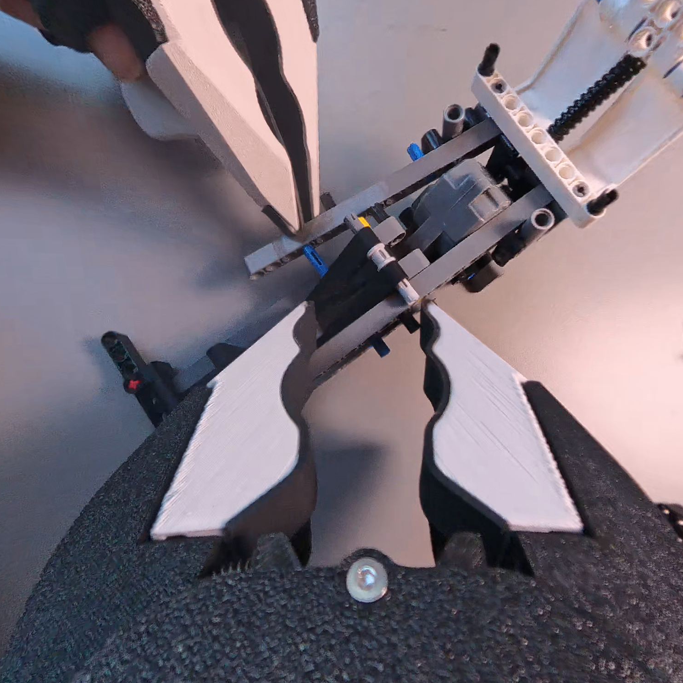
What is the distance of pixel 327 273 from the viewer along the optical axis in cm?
14.5

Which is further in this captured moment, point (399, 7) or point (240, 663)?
point (399, 7)

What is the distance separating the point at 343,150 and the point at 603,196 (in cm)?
12.9

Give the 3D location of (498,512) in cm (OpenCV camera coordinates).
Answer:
(2.8, 3.0, 6.2)

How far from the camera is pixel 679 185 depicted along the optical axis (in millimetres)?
186

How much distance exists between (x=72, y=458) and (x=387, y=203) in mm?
171

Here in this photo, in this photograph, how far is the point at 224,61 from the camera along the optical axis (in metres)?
0.11

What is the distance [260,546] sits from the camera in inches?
2.36

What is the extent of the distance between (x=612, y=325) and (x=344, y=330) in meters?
0.14

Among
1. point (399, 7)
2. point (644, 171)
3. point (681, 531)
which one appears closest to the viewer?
point (681, 531)

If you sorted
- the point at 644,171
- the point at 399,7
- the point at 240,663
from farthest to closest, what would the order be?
the point at 399,7, the point at 644,171, the point at 240,663

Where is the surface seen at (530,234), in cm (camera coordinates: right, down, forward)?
(6.8, -3.8, 12.6)

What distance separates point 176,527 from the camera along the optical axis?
0.07m

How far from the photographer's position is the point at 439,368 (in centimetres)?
9.8

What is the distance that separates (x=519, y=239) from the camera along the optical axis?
131 mm

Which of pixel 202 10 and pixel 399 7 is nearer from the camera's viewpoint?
pixel 202 10

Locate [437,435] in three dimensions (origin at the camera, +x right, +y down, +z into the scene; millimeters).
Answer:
(21, 20, 78)

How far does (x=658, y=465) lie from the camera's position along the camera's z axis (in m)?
0.16

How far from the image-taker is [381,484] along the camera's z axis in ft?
0.53

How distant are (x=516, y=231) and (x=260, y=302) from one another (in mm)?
116

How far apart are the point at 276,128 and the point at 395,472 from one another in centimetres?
14.8

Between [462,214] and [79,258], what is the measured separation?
0.18 metres

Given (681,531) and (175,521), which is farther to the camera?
(681,531)
